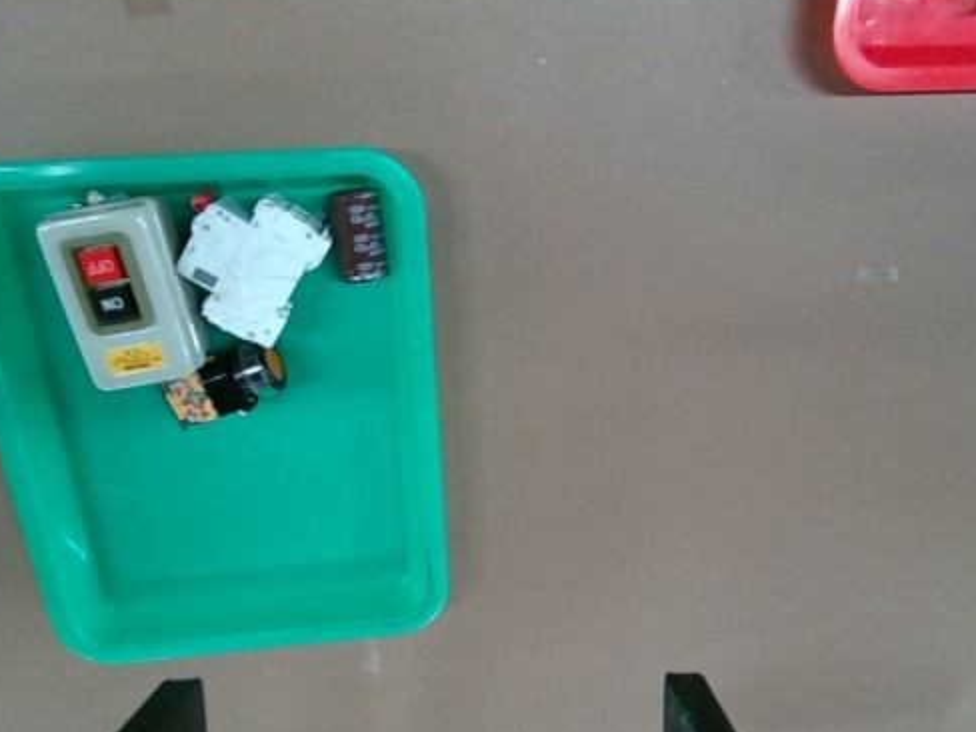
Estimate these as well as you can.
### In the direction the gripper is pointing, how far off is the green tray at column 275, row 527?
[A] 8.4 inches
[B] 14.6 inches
[B] 14.6 inches

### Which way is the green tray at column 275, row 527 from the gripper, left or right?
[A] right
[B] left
[B] left

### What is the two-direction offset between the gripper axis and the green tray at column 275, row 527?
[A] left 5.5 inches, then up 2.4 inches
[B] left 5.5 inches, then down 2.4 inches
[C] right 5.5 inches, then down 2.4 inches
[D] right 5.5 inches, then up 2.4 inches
[B] left 5.5 inches, then down 2.4 inches

